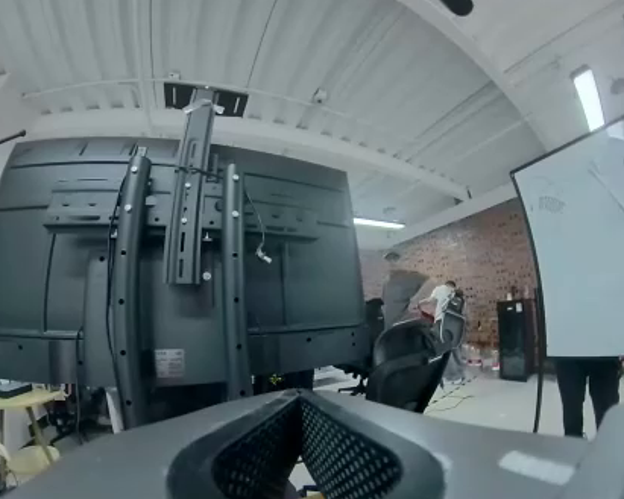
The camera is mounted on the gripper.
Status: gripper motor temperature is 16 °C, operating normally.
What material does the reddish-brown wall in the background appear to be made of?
Brick

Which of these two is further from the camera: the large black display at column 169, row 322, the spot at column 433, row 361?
spot at column 433, row 361

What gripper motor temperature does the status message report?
16 °C

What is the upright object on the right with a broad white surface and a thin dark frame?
It is a whiteboard.

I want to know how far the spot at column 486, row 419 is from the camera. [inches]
50.5

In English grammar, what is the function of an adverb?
An adverb modifies a verb, an adjective, another adverb, or a whole clause.

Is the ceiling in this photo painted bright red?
No, it is not.

